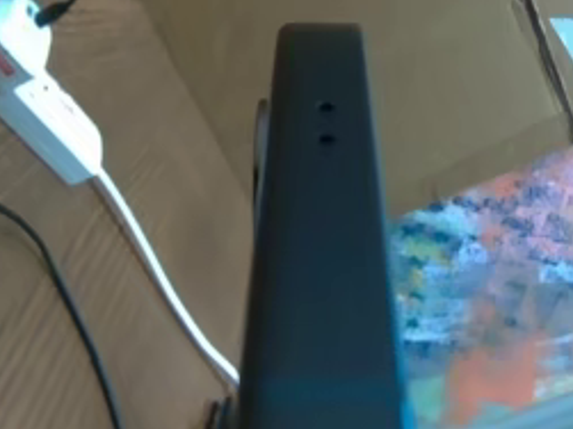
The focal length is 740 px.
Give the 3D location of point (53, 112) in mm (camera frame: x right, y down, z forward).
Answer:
(-174, -76, 559)

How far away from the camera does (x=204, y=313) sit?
28.97 inches

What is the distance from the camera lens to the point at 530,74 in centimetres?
94.2

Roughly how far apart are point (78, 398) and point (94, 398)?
0.02 meters

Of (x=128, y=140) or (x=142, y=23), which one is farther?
(x=142, y=23)

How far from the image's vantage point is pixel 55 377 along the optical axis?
1.570ft

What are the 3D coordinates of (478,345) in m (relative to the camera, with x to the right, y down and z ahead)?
(0.290, 0.197, 1.116)

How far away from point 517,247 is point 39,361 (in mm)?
753

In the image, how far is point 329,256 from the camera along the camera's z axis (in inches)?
3.24

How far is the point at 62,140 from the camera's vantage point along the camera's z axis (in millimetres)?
559

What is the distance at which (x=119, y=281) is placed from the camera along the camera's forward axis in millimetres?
605

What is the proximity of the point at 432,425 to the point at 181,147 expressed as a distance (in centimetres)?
63.0

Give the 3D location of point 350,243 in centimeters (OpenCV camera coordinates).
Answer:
(0.7, 0.3, 8.4)

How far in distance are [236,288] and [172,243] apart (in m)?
0.14

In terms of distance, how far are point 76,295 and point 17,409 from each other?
0.12 m

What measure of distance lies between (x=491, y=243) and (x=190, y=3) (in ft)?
1.73

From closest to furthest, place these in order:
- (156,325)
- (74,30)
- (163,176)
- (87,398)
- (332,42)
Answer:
(332,42) < (87,398) < (156,325) < (74,30) < (163,176)

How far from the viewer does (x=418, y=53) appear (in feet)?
3.08

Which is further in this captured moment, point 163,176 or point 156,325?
point 163,176

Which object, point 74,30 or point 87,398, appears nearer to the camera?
point 87,398

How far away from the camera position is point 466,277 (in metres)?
1.07

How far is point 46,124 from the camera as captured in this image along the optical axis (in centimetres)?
54.6

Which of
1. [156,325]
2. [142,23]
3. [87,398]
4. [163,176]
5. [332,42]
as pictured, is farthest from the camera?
[142,23]
